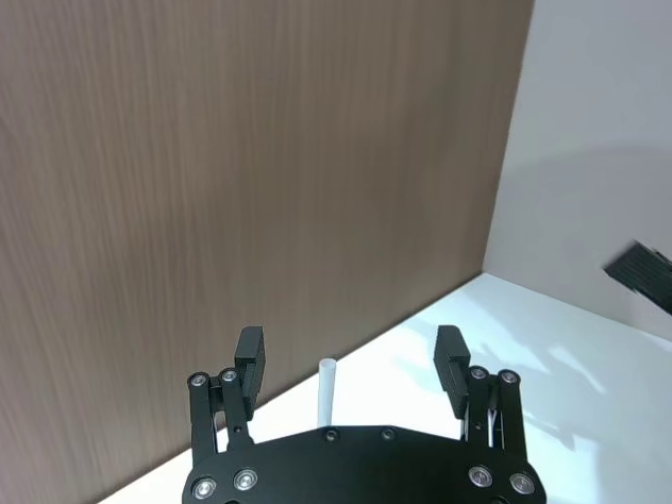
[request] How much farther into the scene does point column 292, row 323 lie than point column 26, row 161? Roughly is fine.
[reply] 22 centimetres more distance.
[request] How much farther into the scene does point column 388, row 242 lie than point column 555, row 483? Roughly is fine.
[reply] 15 centimetres more distance.
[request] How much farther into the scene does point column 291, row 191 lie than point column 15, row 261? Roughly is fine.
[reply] 14 centimetres more distance.
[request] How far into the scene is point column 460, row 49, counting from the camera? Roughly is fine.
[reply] 51 centimetres, roughly.
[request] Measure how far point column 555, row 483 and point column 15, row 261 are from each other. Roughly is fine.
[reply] ~47 centimetres
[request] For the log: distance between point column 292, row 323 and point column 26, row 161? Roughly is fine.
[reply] roughly 28 centimetres
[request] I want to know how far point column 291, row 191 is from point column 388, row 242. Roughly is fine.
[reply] The distance is about 19 centimetres.
